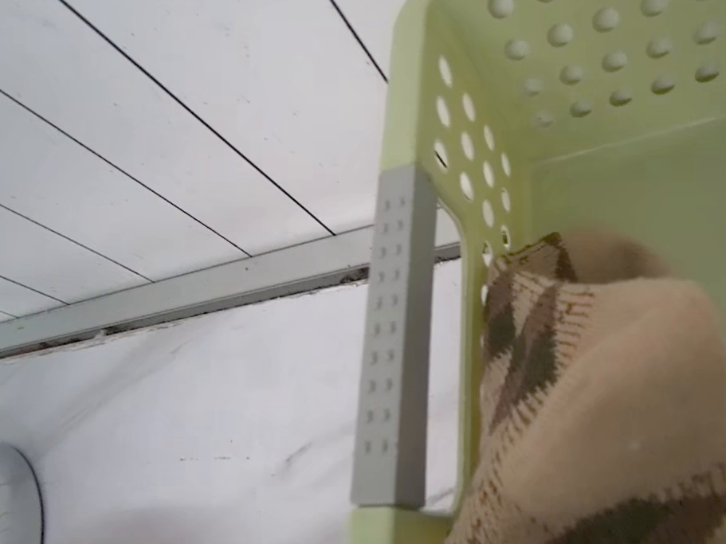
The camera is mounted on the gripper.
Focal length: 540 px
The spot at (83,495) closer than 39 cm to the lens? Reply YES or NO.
YES
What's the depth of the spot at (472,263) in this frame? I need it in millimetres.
Depth: 158 mm.
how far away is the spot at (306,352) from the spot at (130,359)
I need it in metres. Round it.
They're about 0.11 m apart.
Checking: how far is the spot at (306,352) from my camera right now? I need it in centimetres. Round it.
I'd say 25 cm.
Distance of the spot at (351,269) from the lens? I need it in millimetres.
It's about 282 mm away.
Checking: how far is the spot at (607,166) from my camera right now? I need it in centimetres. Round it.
I'd estimate 20 cm.
